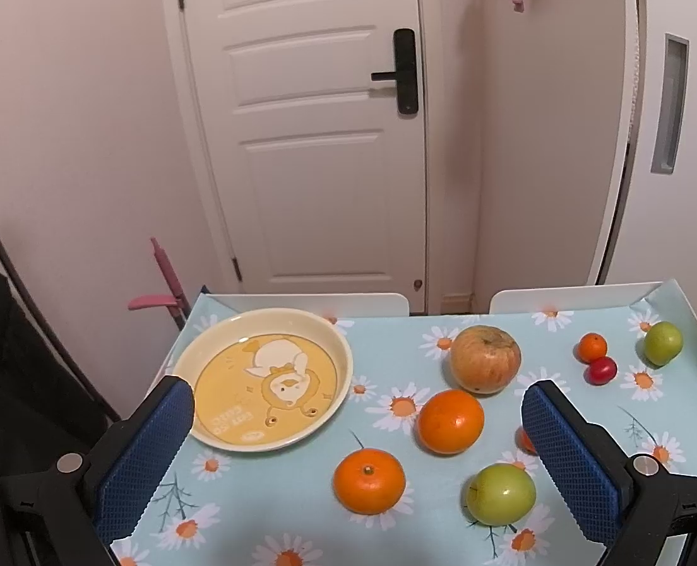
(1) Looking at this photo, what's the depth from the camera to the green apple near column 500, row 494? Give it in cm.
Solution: 24.1 centimetres.
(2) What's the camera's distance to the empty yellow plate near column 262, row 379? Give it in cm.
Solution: 41.6 centimetres.
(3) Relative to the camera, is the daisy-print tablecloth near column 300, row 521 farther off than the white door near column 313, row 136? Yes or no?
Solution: No.
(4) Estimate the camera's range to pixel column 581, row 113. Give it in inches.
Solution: 18.6 inches.
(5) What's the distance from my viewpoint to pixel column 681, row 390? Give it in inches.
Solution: 12.4 inches.
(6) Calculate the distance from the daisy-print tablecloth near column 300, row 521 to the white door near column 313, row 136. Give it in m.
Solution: 1.144 metres.
